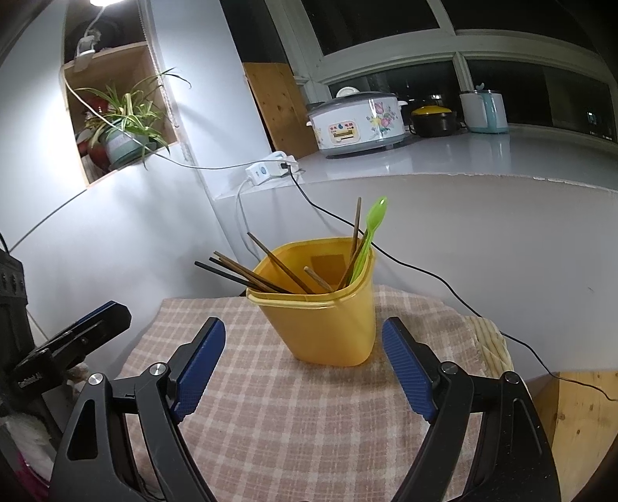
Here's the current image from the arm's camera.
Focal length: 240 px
Estimate the real-world distance between the green plastic spoon @ <369, 231> and point <385, 240>. Give it in centimetres.
Answer:
17.9
does the camera sit more than 10cm from point <401, 308>
Return a boolean.
Answer:
True
what's the real distance point <401, 308> to point <372, 387>
Give it in centimetres.
Answer:
14.6
In this picture, how far from the camera is the green plastic spoon @ <369, 231>? Give it in centimetres.
Answer:
23.8
Find the real distance, not the image one, between point <132, 320> and point <292, 266>. Give it in centimetres.
Answer:
47.9
Can you tell if point <138, 211> is more than 22cm away from the camera? Return a boolean.
Answer:
True
Distance of point <311, 454> from the lens? Give it in centimetres.
Answer:
19.0
